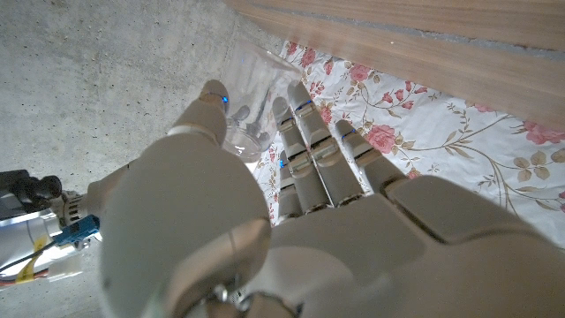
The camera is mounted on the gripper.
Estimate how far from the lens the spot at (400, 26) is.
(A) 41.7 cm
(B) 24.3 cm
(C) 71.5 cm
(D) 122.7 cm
B
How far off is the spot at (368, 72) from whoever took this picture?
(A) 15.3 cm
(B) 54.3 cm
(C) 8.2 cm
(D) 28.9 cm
B
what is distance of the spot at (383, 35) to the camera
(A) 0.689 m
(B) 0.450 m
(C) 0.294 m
C
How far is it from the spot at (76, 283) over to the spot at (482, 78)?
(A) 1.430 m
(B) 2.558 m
A
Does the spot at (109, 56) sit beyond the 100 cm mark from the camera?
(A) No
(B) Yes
A
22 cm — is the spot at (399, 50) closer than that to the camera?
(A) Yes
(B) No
B
